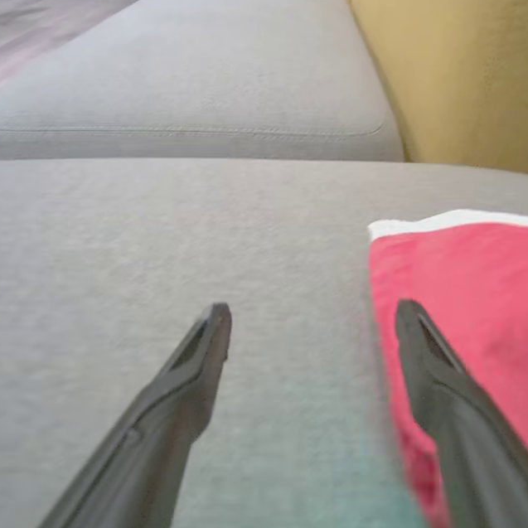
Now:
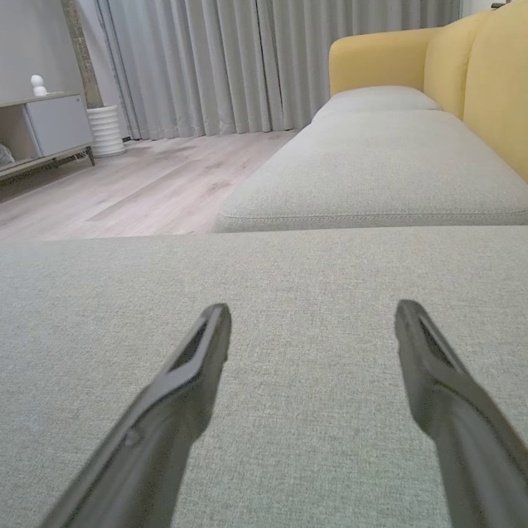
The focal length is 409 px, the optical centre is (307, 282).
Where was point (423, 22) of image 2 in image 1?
out of view
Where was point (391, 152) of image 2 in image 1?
[230, 37]
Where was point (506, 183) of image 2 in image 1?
[354, 93]
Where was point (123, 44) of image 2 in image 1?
out of view
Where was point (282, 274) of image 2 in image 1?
out of view
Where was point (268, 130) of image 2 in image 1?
out of view
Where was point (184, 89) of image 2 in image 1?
out of view
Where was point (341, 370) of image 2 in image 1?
out of view
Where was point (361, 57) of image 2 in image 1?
out of view
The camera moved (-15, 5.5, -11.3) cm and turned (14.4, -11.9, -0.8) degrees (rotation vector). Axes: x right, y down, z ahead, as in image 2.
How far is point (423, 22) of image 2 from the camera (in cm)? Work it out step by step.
Match in image 1: out of view, so can't triangulate
Estimated depth ≈ 313.7 cm
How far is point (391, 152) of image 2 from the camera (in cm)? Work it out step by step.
Match in image 1: (230, 37)
Lens distortion: small
With the camera's turn undone = (230, 37) rotated by (-14.4, 11.9, 0.8) degrees = (322, 163)
Disparity in x = 322 - 391 = -69 px
Pixels from centre = 322 - 307 = 15 px
Depth = (focal length · move right - pixels from centre · move ahead) / disparity = (409 · (-15) - 15 · (-11.3)) / (-69) = (-6135 - (-169.5)) / (-69) = -5965.5 / (-69) = 86.5 cm
